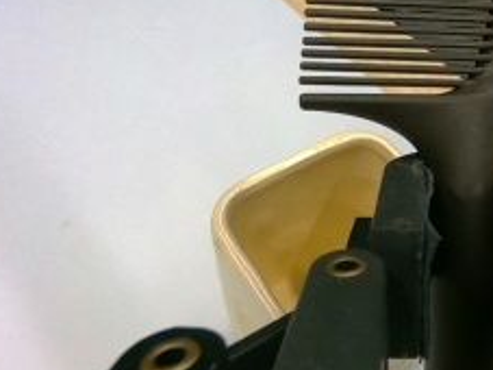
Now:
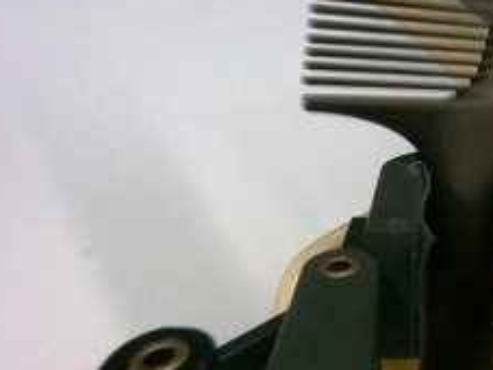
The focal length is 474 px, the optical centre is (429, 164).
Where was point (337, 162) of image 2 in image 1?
[270, 149]
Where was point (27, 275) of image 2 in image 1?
[20, 245]
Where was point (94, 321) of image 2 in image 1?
[78, 276]
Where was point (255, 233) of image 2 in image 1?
[204, 207]
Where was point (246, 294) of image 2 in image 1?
[199, 252]
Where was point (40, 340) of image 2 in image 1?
[37, 291]
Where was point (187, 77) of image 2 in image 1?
[140, 85]
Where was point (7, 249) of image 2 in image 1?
[1, 227]
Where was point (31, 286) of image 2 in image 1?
[24, 253]
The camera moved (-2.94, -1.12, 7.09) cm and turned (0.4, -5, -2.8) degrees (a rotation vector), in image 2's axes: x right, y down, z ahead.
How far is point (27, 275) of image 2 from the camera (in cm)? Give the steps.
Match in image 1: (20, 245)
Lens distortion: small
Without the rotation = (20, 245) rotated by (-0.4, 5, 2.8) degrees = (84, 225)
Shift in x = 84 - 27 = 57 px
Pixels from centre = 84 - 429 = -345 px
Depth = (focal length * move right - pixels from centre * move ahead) / shift = (474 * (-2.94) - (-345) * 7.09) / 57 = (-1393.56 - (-2446.05)) / 57 = 1052.49 / 57 = 18.5 cm
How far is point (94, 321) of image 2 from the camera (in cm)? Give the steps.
Match in image 1: (78, 276)
Lens distortion: small
Without the rotation = (78, 276) rotated by (-0.4, 5, 2.8) degrees = (133, 258)
Shift in y = 258 - 321 = -63 px
Pixels from centre = 258 - 164 = 94 px
Depth = (focal length * move down - pixels from centre * move ahead) / shift = (474 * (-1.12) - 94 * 7.09) / (-63) = (-530.88 - 666.46) / (-63) = -1197.34 / (-63) = 19.0 cm
